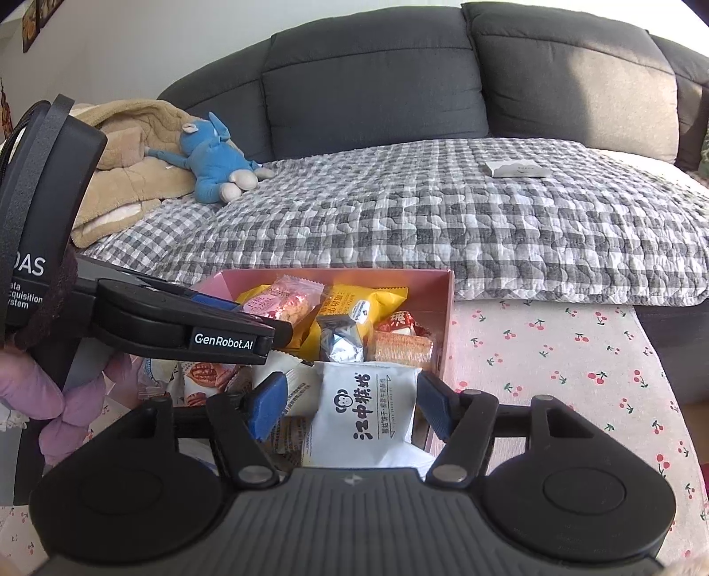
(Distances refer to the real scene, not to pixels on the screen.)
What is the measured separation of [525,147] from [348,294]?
0.531 m

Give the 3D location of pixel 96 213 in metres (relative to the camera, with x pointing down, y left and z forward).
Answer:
(-0.200, 0.584, 0.571)

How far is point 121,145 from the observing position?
65.8 cm

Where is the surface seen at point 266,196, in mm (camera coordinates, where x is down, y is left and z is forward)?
(-186, 150, 551)

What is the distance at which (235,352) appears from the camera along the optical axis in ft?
0.400

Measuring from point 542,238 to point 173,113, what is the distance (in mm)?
1029

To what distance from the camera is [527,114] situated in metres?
0.589

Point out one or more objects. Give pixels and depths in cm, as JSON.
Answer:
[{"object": "pink packet", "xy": [288, 301], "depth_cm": 24.4}, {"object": "table", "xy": [553, 354], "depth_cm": 22.6}, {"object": "white packet", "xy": [368, 412], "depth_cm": 14.6}]

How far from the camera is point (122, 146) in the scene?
659mm

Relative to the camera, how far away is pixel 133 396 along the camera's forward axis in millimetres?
236

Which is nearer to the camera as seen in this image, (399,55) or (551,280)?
(551,280)

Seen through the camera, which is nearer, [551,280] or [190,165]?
[551,280]

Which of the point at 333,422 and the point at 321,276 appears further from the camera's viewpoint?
the point at 321,276

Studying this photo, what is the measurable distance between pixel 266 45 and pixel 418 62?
1.659 ft

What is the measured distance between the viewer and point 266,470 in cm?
5.7

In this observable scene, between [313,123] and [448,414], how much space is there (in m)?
0.814

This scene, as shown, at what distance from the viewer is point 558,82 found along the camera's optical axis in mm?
517

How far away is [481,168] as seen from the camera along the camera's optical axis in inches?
16.51
